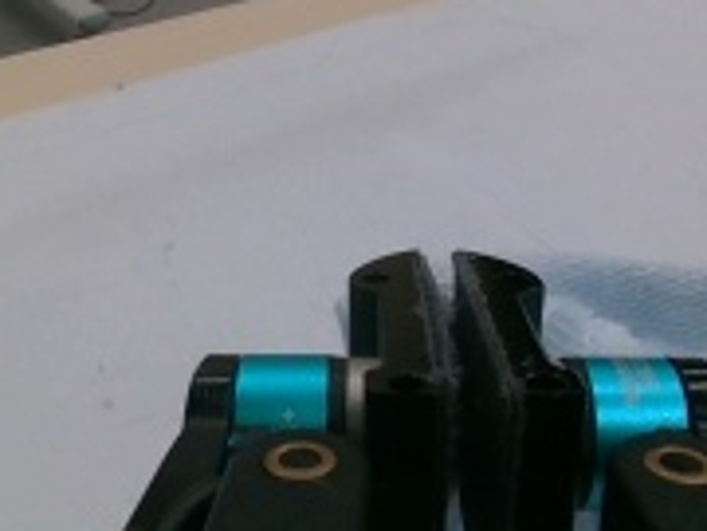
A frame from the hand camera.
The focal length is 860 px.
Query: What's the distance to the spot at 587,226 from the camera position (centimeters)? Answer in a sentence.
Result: The spot at 587,226 lies at roughly 30 centimeters from the camera.
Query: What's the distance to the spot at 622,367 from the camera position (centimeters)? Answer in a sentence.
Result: The spot at 622,367 lies at roughly 9 centimeters from the camera.
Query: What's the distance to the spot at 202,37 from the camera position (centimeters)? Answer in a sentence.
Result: The spot at 202,37 lies at roughly 37 centimeters from the camera.
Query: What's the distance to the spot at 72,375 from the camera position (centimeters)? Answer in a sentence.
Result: The spot at 72,375 lies at roughly 22 centimeters from the camera.
